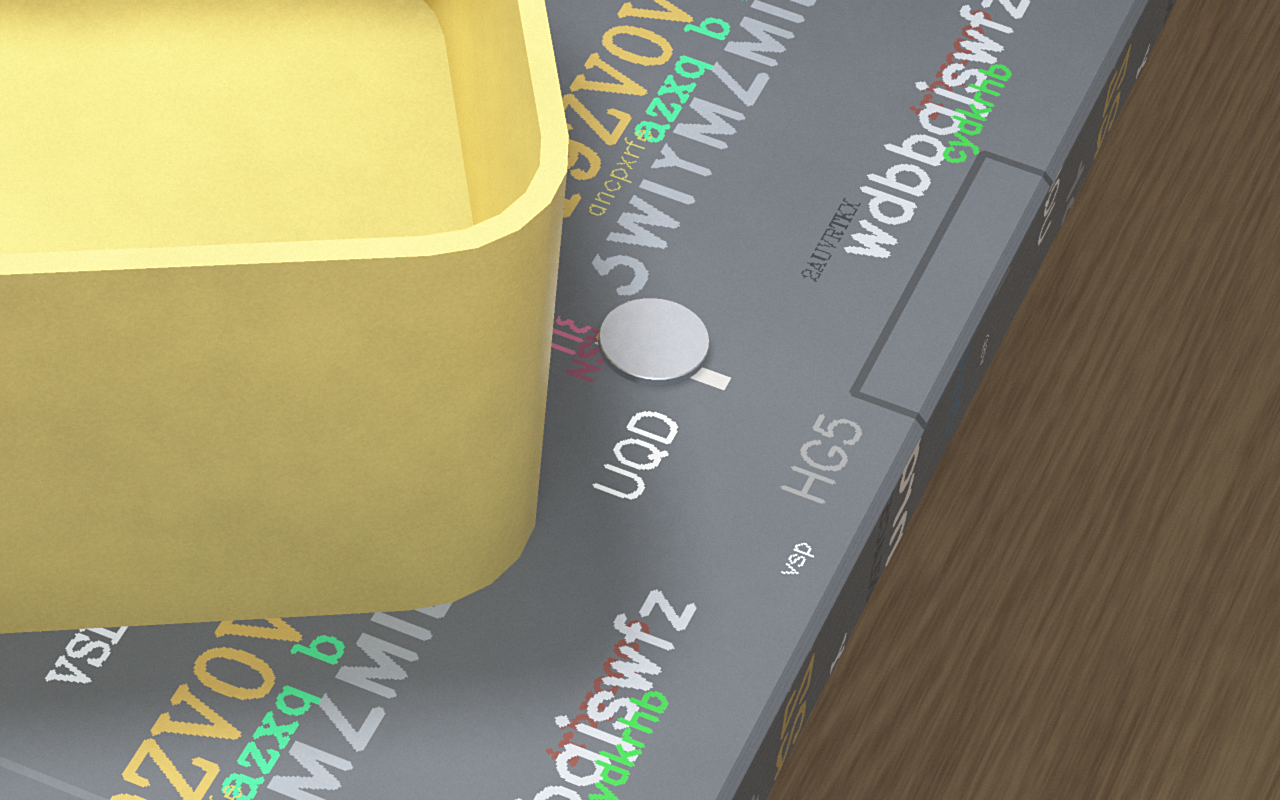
Which is the more faraway one, pixel column 1213, row 63 or pixel column 411, row 153?
I'd go with pixel column 1213, row 63.
What's the range from the camera to the coin located at column 654, row 342?
755 millimeters from the camera.
Checking: how far is pixel column 271, row 211 from my camera right now?
Roughly 768 millimeters from the viewpoint.
What depth would a depth sensor at the camera report for pixel column 129, row 302?
649 millimeters or so.
How far from the camera would you say pixel column 47, row 661 is?
Roughly 700 millimeters from the viewpoint.
Is the separation between pixel column 333, row 538 and the camera under 1000 millimeters?
Yes.
